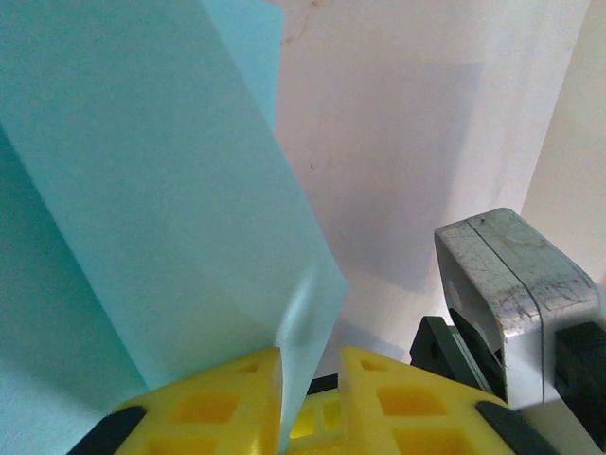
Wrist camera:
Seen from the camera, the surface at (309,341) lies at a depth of 98 mm.
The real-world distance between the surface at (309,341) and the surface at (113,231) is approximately 57 mm.
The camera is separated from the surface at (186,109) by 63 mm.
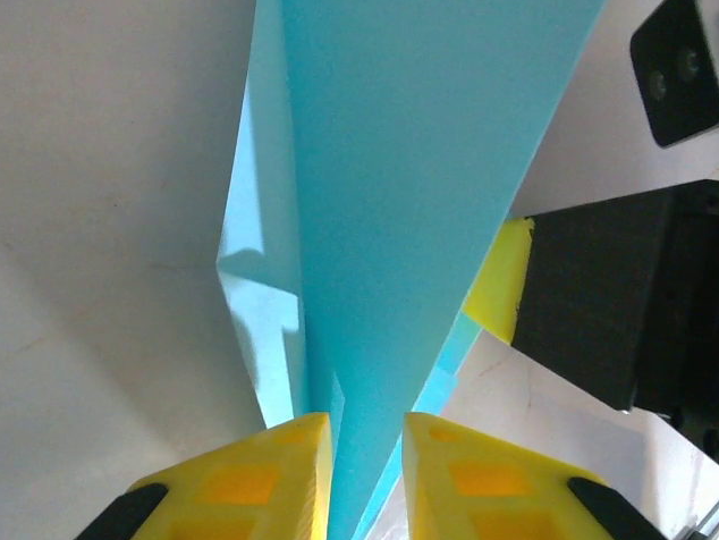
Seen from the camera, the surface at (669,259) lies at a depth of 110 mm.
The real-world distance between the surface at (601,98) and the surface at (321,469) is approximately 213 mm.
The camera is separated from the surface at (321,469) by 78 mm.
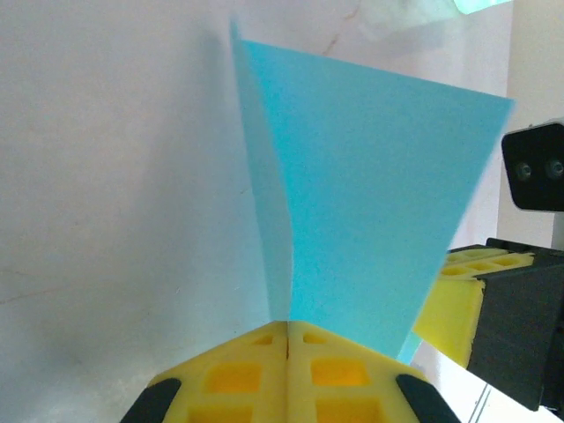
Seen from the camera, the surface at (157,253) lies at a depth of 105 mm.
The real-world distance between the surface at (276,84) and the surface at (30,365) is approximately 113 mm.
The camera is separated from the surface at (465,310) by 129 mm.
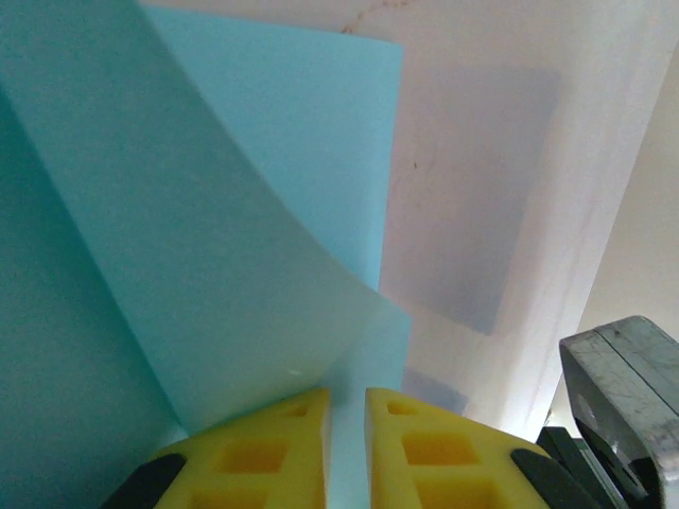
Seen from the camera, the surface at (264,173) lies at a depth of 70 mm.
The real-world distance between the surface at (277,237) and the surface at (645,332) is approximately 95 mm.
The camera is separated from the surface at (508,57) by 131 mm.
